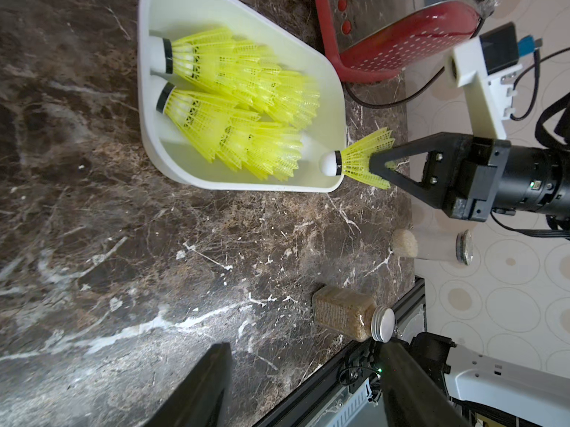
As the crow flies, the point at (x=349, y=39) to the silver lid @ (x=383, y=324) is 38.0 centimetres.
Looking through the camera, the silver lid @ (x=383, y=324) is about 31.0 centimetres away.
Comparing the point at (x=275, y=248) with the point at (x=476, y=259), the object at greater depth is the point at (x=476, y=259).
